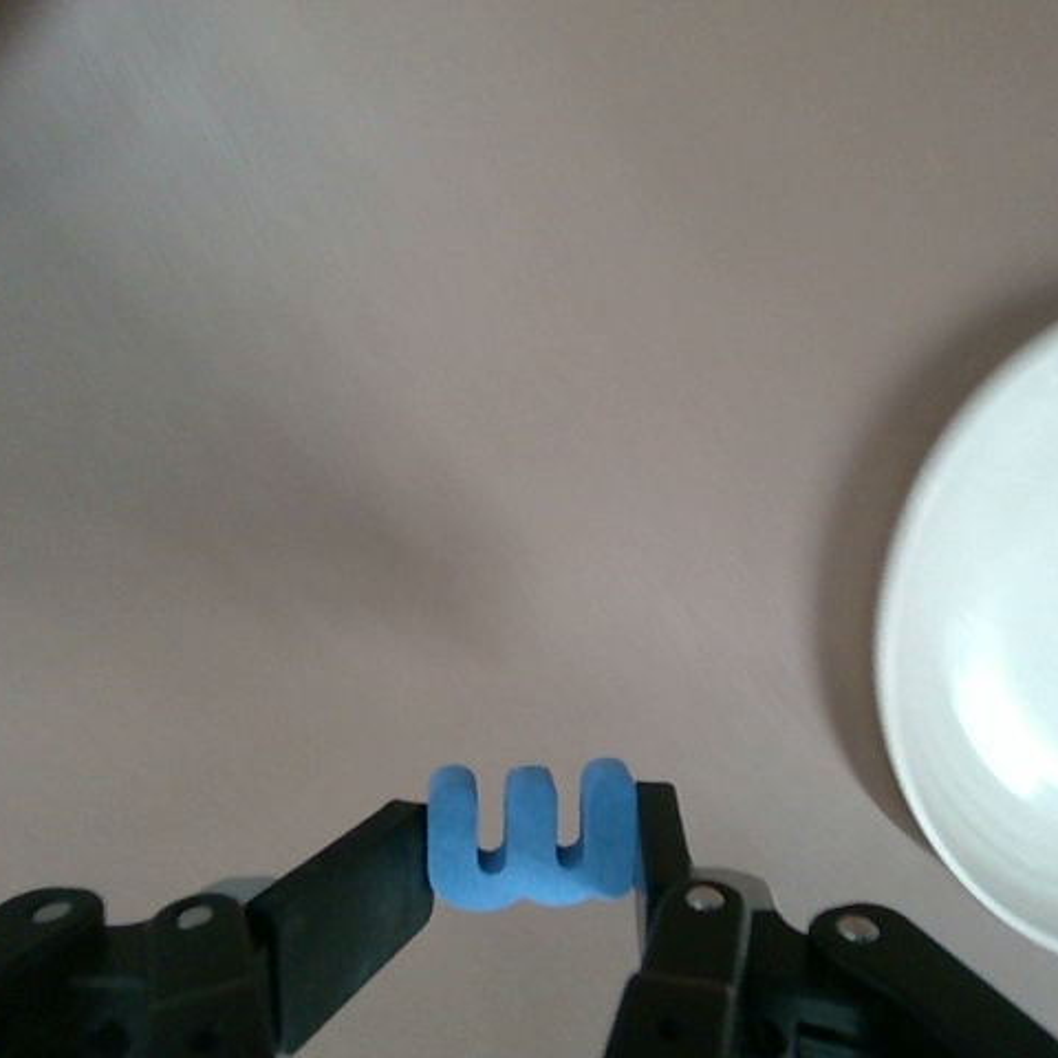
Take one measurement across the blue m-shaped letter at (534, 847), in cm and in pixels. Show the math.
Physical size ≈ 2.4 cm
Edges: (530, 765), (537, 903)
Size in the image = √((537 − 530)² + (903 − 765)²) = 138 px
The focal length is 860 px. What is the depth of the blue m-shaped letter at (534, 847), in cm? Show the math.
Depth = focal length × physical size ÷ size in the image = 860 × 2.4 ÷ 138 = 15.0 cm
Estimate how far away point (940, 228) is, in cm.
25.0
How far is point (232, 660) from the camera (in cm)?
23.9
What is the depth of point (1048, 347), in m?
0.239
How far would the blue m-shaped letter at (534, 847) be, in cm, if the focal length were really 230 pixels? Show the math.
Depth = focal length × physical size ÷ size in the image = 230 × 2.4 ÷ 138 = 4.0 cm
